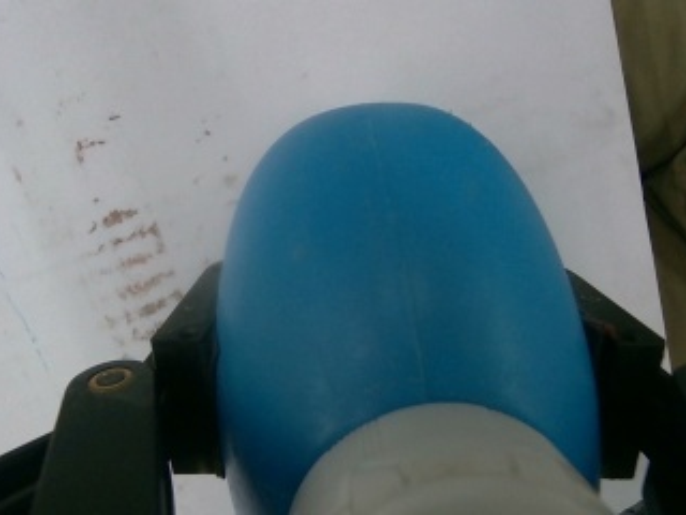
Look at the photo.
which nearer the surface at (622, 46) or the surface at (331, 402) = surface at (331, 402)
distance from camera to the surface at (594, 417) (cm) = 7.6
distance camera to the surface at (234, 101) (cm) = 20.6
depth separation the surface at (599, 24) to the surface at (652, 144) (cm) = 13.4
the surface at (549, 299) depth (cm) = 7.8
